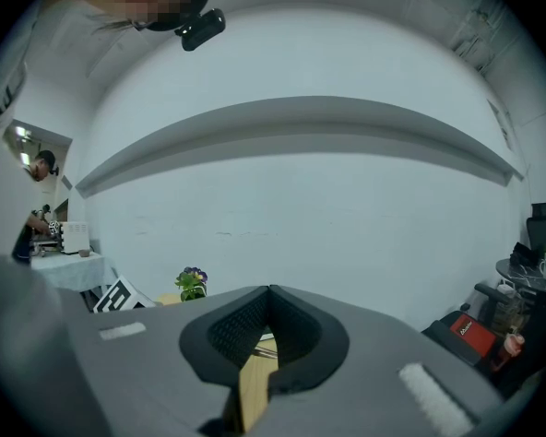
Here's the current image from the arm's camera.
**Question:** Let me know the depth of the spot at (329, 251).
**Answer:** ~531 mm.

**Question:** Depth estimate for the spot at (282, 265), please.
**Answer:** ~553 mm.

**Question:** So is the spot at (197, 191) further from the camera than 400 mm, would you say? Answer yes or no.
**Answer:** Yes.

**Question:** distance camera the spot at (313, 116)
**Answer:** ~505 mm.

**Question:** From where this photo was taken, how far away is the spot at (250, 116)?
**Answer:** ~505 mm.

**Question:** Under 200 mm from the camera, the spot at (332, 131)? Answer yes or no.
**Answer:** No.

**Question:** the depth at the spot at (361, 251)?
**Answer:** ~513 mm.

